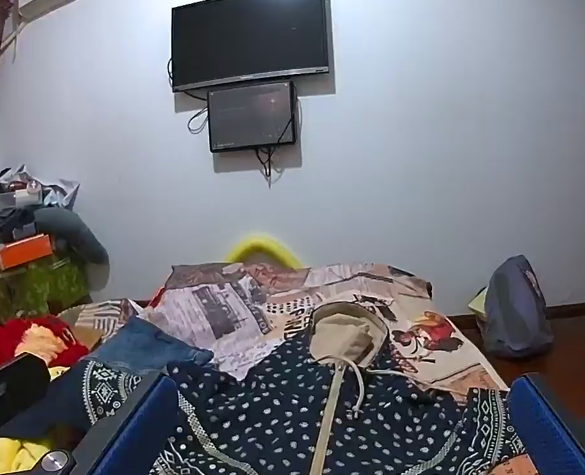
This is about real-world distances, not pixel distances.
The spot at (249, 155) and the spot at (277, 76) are 0.38 m apart.
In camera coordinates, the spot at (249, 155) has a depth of 1.77 m.
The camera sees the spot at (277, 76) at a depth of 1.62 m.
